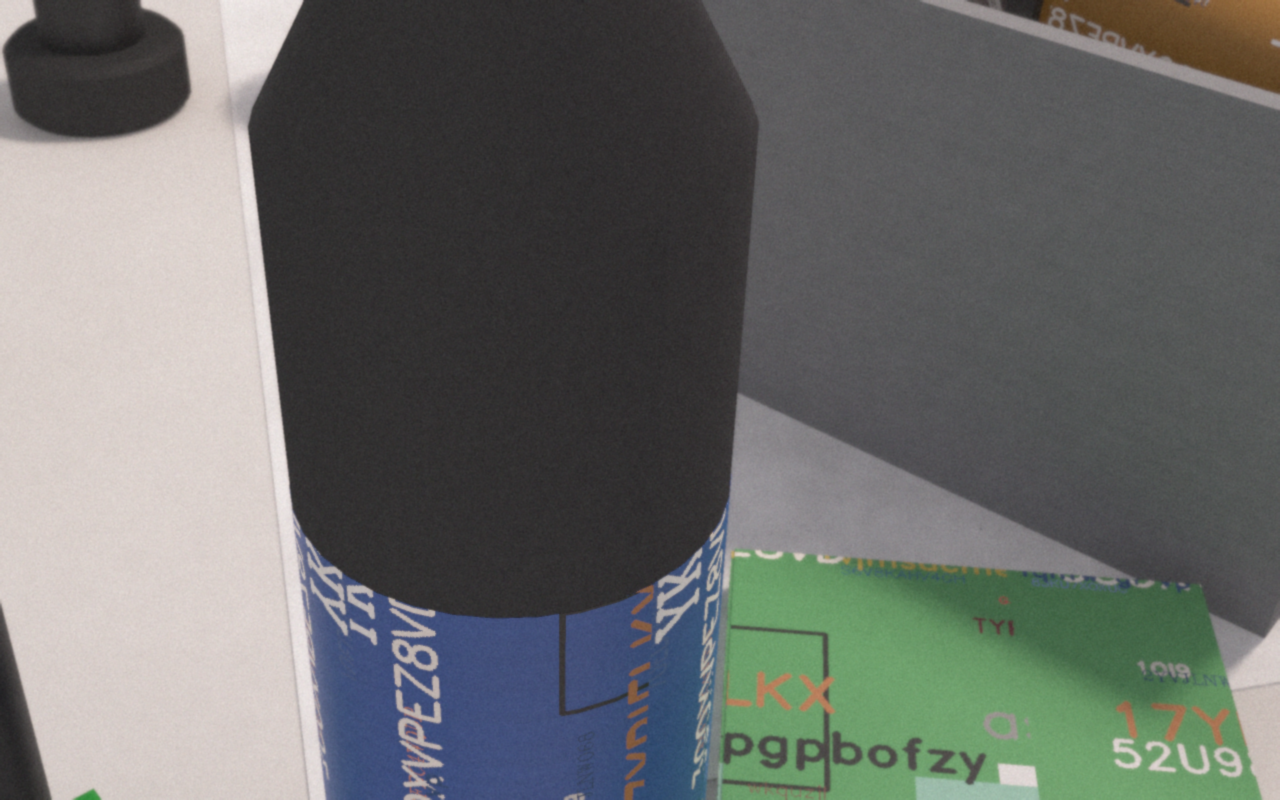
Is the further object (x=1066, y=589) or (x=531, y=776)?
(x=1066, y=589)

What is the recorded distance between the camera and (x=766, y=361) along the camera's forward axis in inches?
23.99

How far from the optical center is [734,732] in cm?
46.4

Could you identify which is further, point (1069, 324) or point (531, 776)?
point (1069, 324)

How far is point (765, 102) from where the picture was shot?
556 millimetres

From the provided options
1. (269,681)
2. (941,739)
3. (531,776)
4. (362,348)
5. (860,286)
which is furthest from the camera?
(860,286)

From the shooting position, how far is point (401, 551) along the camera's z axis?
293 millimetres

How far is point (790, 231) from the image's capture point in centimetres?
57.4

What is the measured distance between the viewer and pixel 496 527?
0.937ft

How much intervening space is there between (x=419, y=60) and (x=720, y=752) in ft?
0.859

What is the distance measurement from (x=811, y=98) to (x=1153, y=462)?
16.0cm

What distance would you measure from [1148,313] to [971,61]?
93mm

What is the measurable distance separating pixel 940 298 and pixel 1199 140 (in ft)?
0.352

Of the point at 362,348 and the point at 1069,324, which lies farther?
the point at 1069,324

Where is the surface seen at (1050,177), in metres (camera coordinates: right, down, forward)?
(0.123, -0.067, 0.500)

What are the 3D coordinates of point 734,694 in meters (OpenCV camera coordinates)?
(0.027, 0.084, 0.476)

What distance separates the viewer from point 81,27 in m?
0.763

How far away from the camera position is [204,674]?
0.500 meters

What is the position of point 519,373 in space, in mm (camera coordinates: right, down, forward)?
(-19, -4, 267)

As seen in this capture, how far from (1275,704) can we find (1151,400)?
99mm

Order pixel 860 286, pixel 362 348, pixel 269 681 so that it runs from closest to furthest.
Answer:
pixel 362 348 → pixel 269 681 → pixel 860 286

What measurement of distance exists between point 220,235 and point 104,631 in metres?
0.244

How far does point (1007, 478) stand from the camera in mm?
562
